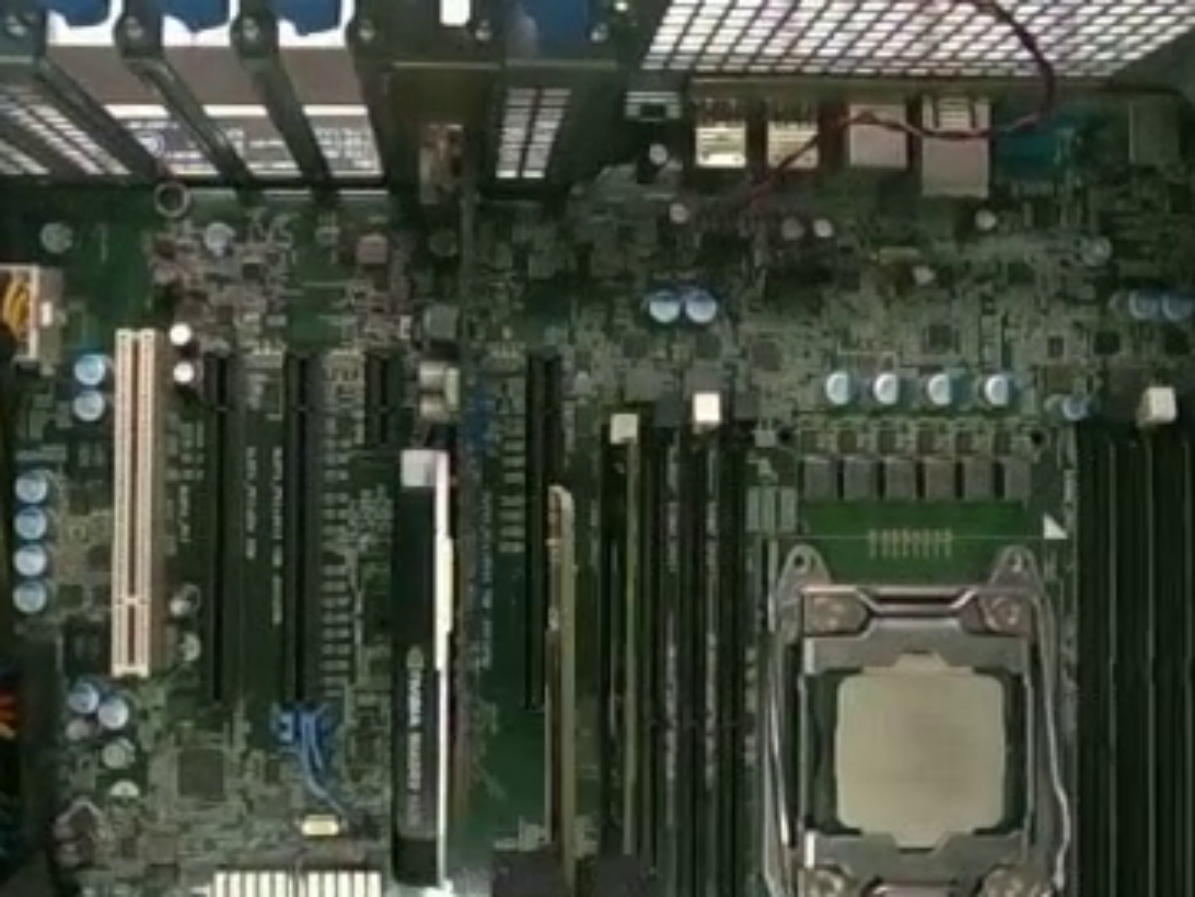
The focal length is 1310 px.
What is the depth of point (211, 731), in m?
0.332
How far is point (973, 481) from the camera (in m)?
0.331
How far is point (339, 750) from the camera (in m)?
0.330
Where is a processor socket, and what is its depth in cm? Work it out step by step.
Position in the image: (907, 754)
Edge pixels: (766, 745), (1058, 745)
Size in pixels = 1058 - 766 = 292 px
Actual size ≈ 7.6 cm
Depth = focal length * actual size / size in pixels = 1310 * 7.6 / 292 = 34.1 cm
